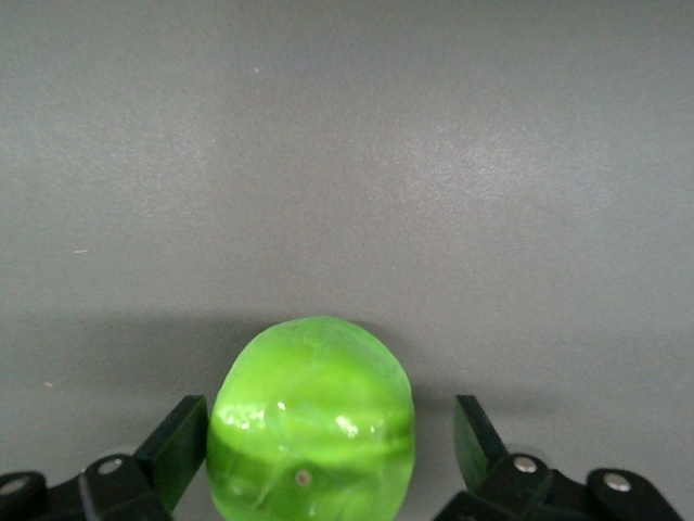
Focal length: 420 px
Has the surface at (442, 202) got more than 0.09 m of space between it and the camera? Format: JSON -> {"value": true}
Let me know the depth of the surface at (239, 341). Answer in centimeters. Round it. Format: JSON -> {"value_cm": 19}
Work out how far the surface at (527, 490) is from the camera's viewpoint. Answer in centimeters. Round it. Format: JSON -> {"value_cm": 10}
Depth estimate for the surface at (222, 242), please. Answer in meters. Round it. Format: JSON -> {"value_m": 0.19}
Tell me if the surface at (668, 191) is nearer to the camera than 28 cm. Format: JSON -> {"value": true}
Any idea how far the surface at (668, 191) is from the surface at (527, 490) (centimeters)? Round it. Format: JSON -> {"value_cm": 16}
